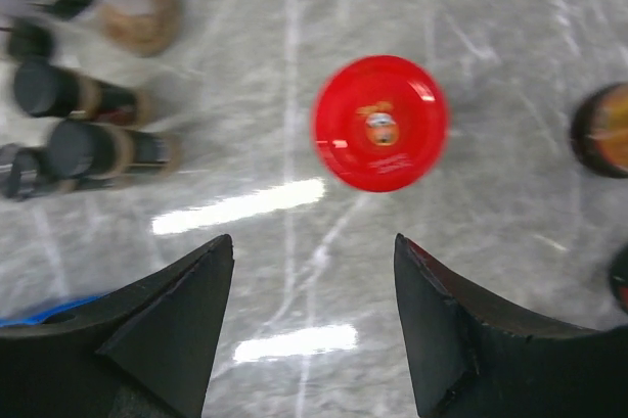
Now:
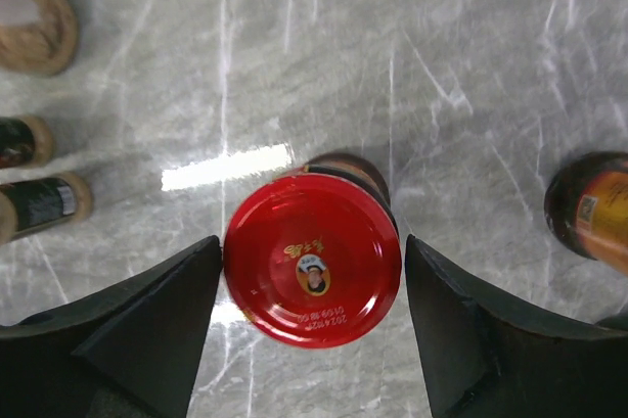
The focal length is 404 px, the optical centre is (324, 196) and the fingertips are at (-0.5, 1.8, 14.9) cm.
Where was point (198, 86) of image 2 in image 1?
[270, 56]
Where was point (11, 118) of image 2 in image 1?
[123, 86]
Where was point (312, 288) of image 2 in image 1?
[384, 140]
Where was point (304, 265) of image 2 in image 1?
[374, 121]
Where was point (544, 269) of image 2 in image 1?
[573, 197]
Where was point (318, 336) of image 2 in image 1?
[386, 178]
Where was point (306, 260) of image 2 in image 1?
[376, 117]
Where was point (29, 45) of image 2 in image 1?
[143, 29]
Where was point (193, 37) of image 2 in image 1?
[267, 17]
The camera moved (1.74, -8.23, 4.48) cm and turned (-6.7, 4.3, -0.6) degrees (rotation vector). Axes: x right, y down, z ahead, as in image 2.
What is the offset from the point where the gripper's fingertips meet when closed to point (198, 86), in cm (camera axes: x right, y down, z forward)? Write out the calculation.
In image 1: (270, 56)
Lens distortion: small
Corrected for the turn = (270, 56) rotated by (6.7, -4.3, 0.6) degrees = (237, -3)
Shift in y = -3 - 86 = -89 px
Pixels from centre = -3 - 196 = -199 px
Depth = (focal length * move down - pixels from centre * move ahead) / shift = (404 * (-8.23) - (-199) * 4.48) / (-89) = (-3324.92 - (-891.52)) / (-89) = -2433.4 / (-89) = 27.3 cm
Right of the camera = (x - centre x) * depth / focal length = (198 - 324) * 27.3 / 404 = -8.5 cm
Down from the camera = (y - centre y) * depth / focal length = (86 - 196) * 27.3 / 404 = -7.4 cm
From the fingertips = (right, down, depth) - fingertips = (-8.5, -7.4, 27.3) - (-0.5, 1.8, 14.9) = (-8.0, -9.2, 12.4) cm
Between the fingers? no
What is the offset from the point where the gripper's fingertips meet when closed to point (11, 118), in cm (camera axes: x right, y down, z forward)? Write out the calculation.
In image 1: (123, 86)
Lens distortion: small
Corrected for the turn = (123, 86) rotated by (6.7, -4.3, 0.6) degrees = (76, 25)
Shift in y = 25 - 118 = -93 px
Pixels from centre = 25 - 196 = -171 px
Depth = (focal length * move down - pixels from centre * move ahead) / shift = (404 * (-8.23) - (-171) * 4.48) / (-93) = (-3324.92 - (-766.08)) / (-93) = -2558.84 / (-93) = 27.5 cm
Right of the camera ≈ -21.6 cm
Down from the camera ≈ -5.4 cm
From the fingertips = (right, down, depth) - fingertips = (-21.6, -5.4, 27.5) - (-0.5, 1.8, 14.9) = (-21.1, -7.2, 12.6) cm
Between the fingers? no
